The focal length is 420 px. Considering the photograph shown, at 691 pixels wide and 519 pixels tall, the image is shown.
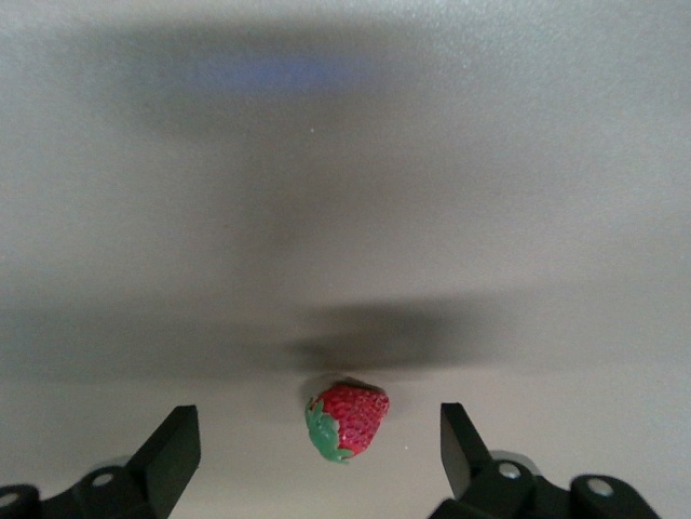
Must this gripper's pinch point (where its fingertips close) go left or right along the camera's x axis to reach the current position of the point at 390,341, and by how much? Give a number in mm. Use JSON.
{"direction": "right", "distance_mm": 29}

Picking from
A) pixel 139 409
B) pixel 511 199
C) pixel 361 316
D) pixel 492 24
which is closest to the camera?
pixel 492 24

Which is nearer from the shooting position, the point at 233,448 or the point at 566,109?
the point at 566,109

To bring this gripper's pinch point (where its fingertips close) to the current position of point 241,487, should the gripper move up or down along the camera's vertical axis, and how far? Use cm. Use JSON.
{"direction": "down", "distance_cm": 6.5}

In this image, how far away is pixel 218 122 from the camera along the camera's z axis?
13.8cm

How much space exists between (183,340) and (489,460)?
13.2 cm

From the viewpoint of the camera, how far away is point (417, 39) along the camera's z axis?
0.126 metres

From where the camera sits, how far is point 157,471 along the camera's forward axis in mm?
117

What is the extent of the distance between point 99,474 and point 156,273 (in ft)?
0.261

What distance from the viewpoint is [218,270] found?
0.164m

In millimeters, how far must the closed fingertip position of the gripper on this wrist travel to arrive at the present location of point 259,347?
40

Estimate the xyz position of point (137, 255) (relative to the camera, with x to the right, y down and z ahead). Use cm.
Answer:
(-8.2, -0.2, 16.2)

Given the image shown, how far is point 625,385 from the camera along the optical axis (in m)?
0.188

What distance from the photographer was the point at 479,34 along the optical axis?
0.124 meters

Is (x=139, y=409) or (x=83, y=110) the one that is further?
(x=139, y=409)

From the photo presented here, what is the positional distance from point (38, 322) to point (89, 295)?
1.19 inches

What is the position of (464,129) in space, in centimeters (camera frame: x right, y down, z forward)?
(3.9, -4.4, 13.8)

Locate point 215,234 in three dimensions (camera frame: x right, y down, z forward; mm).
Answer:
(-50, -10, 157)

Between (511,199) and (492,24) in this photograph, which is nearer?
(492,24)

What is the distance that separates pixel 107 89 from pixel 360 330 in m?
0.126

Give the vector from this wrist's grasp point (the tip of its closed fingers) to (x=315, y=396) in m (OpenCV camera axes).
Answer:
(-0.004, 0.003, 0.031)

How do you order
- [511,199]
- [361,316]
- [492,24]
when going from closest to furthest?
[492,24]
[511,199]
[361,316]

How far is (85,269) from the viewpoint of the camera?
0.543ft

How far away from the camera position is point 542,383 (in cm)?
18.9

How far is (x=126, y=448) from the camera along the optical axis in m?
0.216

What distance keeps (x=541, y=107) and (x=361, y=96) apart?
58 mm

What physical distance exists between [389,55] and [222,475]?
219 millimetres
